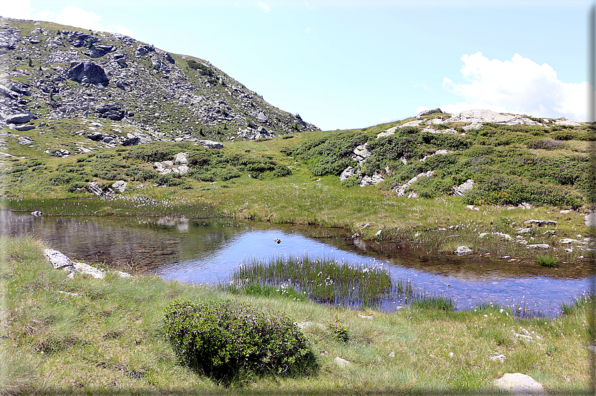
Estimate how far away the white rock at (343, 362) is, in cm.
625.4
